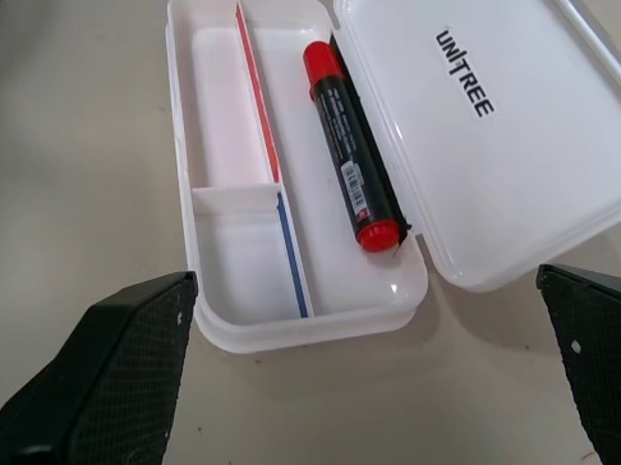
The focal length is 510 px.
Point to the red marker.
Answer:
(354, 171)

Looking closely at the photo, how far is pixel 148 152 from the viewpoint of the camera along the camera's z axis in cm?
23.5

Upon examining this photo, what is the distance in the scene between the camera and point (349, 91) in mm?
239

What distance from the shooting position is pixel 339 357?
18.9cm

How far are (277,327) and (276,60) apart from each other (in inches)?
6.10

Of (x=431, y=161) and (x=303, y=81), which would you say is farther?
(x=303, y=81)

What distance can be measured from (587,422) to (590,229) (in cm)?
9.0

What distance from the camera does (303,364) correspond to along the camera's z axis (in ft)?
0.613

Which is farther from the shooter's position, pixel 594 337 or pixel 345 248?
pixel 345 248

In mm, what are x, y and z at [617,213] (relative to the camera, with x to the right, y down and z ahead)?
(95, -6, 151)

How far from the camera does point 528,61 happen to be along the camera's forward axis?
0.619ft

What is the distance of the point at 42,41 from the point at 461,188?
22.4 cm

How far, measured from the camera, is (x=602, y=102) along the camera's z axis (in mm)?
164

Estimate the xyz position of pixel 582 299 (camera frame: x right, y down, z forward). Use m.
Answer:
(0.048, 0.012, 0.086)

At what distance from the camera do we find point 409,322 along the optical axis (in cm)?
19.9

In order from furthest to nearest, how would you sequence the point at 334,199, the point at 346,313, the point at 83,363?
the point at 334,199 > the point at 346,313 > the point at 83,363

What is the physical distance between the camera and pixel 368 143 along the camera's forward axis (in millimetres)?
220

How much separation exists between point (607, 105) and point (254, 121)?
0.150 m
